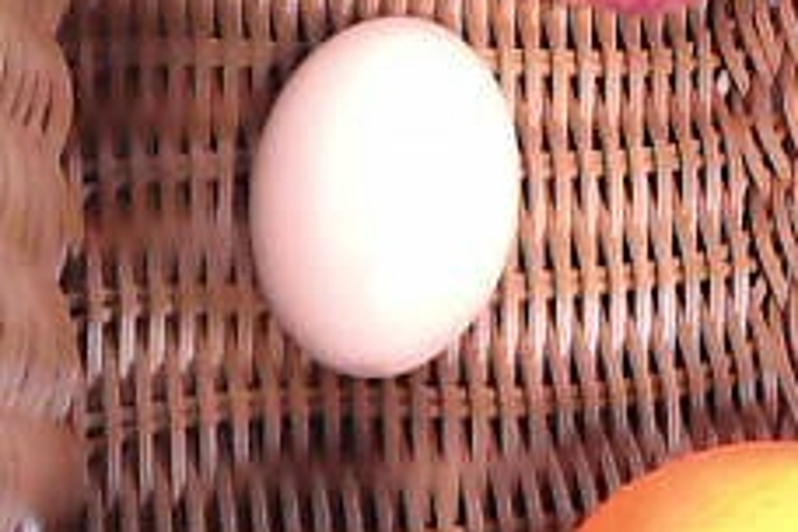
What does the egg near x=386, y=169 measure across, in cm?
About 4 centimeters
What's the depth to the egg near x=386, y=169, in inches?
About 10 inches
